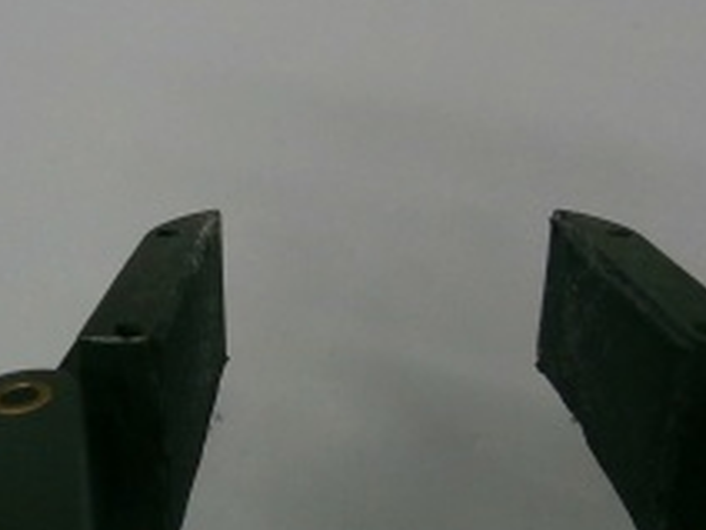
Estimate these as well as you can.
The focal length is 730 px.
proximity winner pixel x=351, y=21 vs pixel x=481, y=258: pixel x=481, y=258
proximity winner pixel x=164, y=168 vs pixel x=384, y=378: pixel x=384, y=378
proximity winner pixel x=371, y=408 vs pixel x=611, y=28: pixel x=371, y=408
pixel x=521, y=281 distance from lens (millimetres): 144
